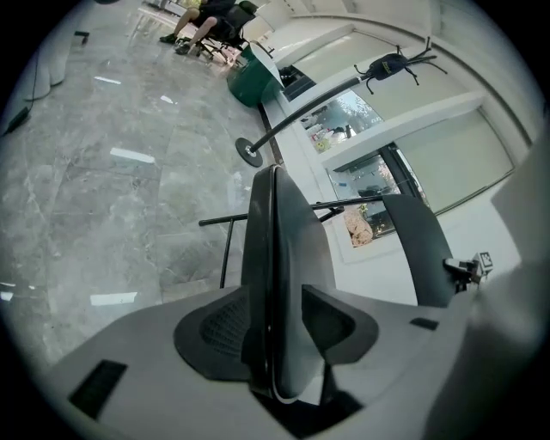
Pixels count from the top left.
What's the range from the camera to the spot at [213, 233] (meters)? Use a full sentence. The spot at [213, 233] has a depth from the camera of 0.566m.
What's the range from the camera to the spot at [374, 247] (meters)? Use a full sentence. The spot at [374, 247] has a depth from the camera of 0.805m.
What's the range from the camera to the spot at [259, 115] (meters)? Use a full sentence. The spot at [259, 115] has a depth from the camera of 1.606m.
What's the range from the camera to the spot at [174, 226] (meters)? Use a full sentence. The spot at [174, 226] has a depth from the camera of 0.436m.
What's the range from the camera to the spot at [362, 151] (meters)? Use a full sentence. The spot at [362, 151] has a depth from the camera of 0.994m.
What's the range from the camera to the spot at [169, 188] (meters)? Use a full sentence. The spot at [169, 188] has a depth from the camera of 0.457m.
